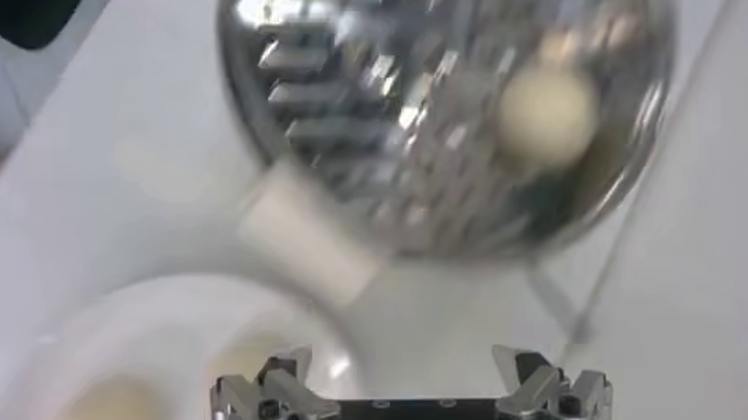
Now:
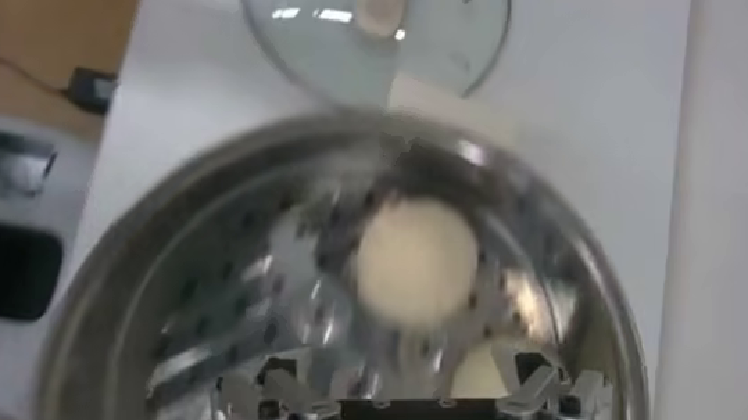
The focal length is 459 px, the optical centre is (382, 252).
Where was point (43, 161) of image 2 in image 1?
out of view
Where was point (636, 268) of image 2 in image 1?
hidden
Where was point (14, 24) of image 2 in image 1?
out of view
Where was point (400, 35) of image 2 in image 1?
out of view
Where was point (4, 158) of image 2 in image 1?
out of view
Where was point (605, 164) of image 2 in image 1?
hidden
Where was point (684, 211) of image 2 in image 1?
[672, 140]
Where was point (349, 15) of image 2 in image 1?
out of view
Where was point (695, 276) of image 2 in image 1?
[662, 190]
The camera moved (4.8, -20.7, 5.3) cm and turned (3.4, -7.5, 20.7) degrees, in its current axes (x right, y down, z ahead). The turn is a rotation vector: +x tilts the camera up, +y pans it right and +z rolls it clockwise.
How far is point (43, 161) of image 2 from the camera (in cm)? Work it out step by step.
In image 1: out of view, so can't triangulate
Depth by eye ≈ 88.5 cm
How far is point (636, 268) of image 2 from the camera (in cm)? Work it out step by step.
In image 1: hidden, so can't triangulate
Depth by eye ≈ 49.0 cm
